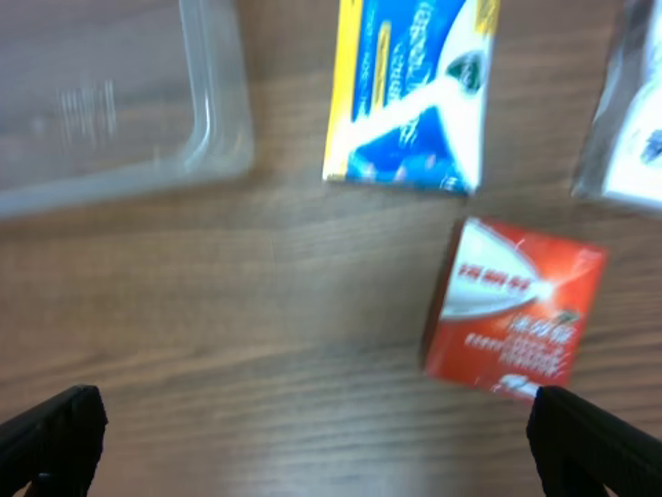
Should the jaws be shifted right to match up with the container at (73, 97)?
no
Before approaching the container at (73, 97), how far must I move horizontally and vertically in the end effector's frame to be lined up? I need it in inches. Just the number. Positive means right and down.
(-6.3, -1.5)
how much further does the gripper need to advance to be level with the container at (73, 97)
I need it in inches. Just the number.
9.4
